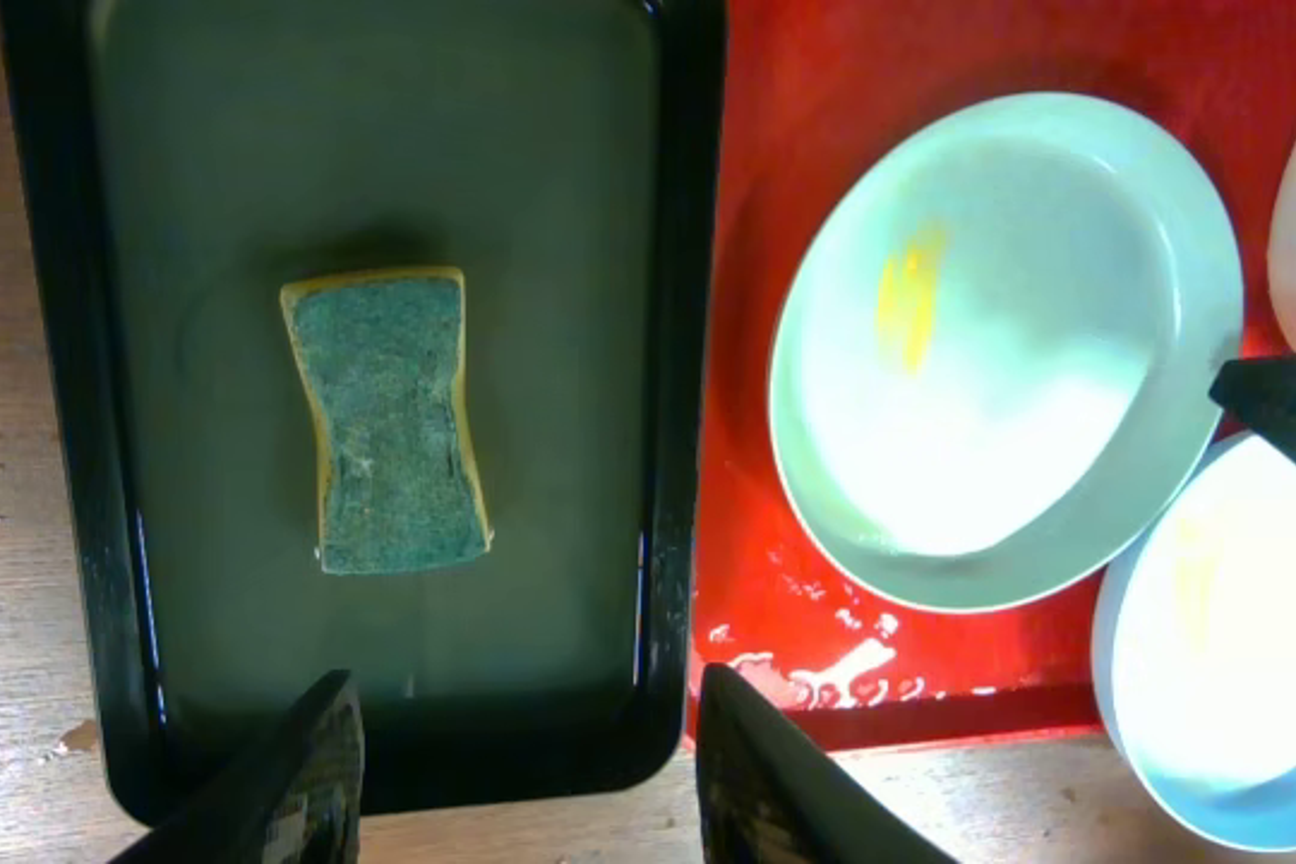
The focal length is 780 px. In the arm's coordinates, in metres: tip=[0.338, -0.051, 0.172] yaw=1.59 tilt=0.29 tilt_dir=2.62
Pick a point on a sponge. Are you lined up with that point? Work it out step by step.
Sponge: pixel (375, 322)
Spot straight below the gripper: (457, 437)
Gap right in the picture ≈ -0.024 m
Gap up in the picture ≈ 0.036 m
Picture right, in the arm's axes = (cos(yaw), sin(yaw)) = (cos(1.59), sin(1.59)) = (-0.019, 1.000)
Picture up, in the arm's axes = (-sin(yaw), cos(yaw)) = (-1.000, -0.019)
Move = gap right × picture right + gap up × picture up = -0.024 × (-0.019, 1.000) + 0.036 × (-1.000, -0.019) = (-0.036, -0.025) m
Target = tip + move = (0.338, -0.051) + (-0.036, -0.025) = (0.302, -0.076) m
Distance to move = √((-0.036)² + (-0.025)²) = 0.044 m
Lined up (within 0.02 m)? 0.044 ≥ 0.02, so no
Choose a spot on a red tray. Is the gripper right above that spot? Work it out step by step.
Red tray: pixel (886, 673)
Spot straight below the gripper: (457, 437)
Gap right in the picture ≈ 0.178 m
Gap up in the picture ≈ -0.110 m
Picture right, in the arm's axes = (cos(yaw), sin(yaw)) = (cos(1.59), sin(1.59)) = (-0.019, 1.000)
Picture up, in the arm's axes = (-sin(yaw), cos(yaw)) = (-1.000, -0.019)
Move = gap right × picture right + gap up × picture up = 0.178 × (-0.019, 1.000) + (-0.110) × (-1.000, -0.019) = (0.107, 0.180) m
Target = tip + move = (0.338, -0.051) + (0.107, 0.180) = (0.445, 0.129) m
Distance to move = √(0.107² + 0.180²) = 0.209 m
Lined up (within 0.02 m)? 0.209 ≥ 0.02, so no
